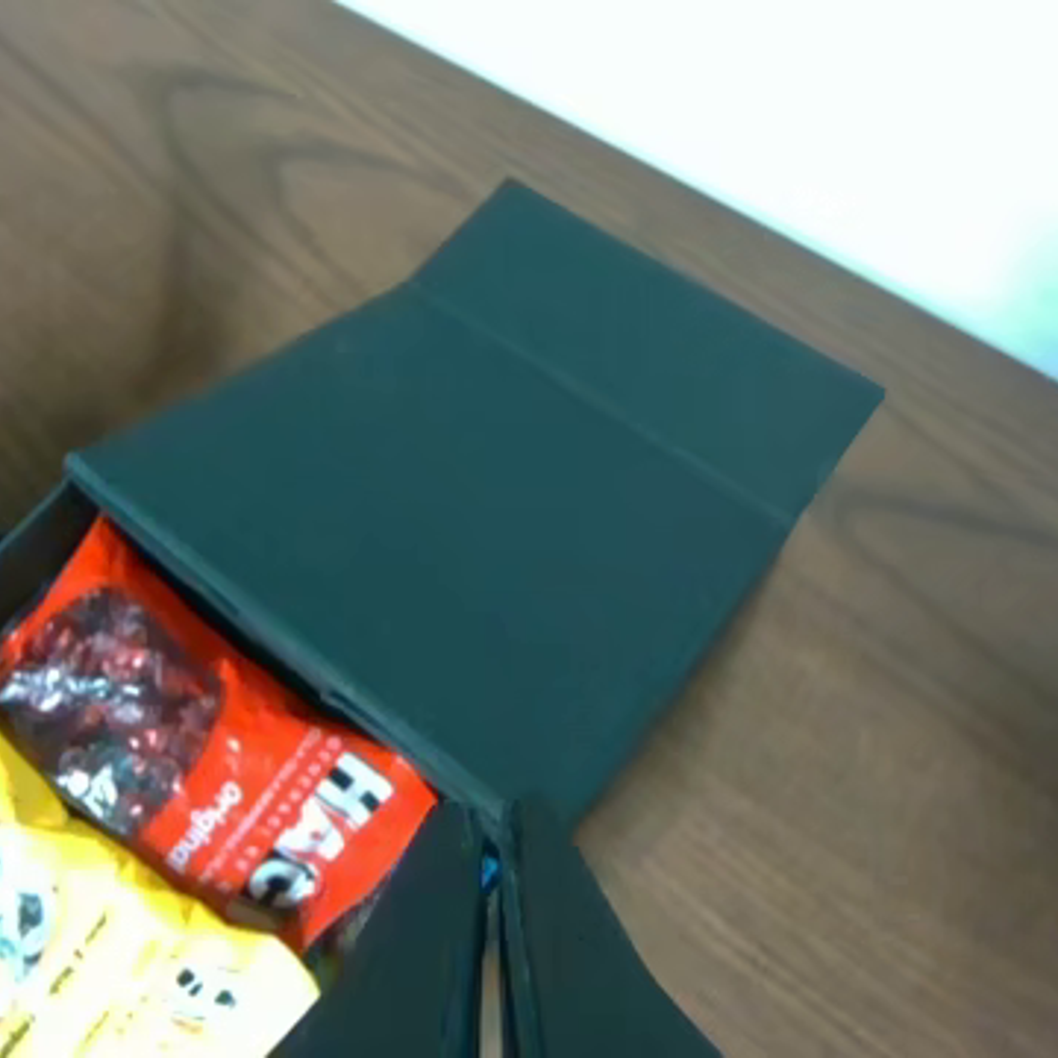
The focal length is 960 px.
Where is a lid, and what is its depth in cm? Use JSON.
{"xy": [474, 501], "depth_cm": 34.7}
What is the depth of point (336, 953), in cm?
28.7
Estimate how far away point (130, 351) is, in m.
0.432
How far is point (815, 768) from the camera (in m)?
0.343
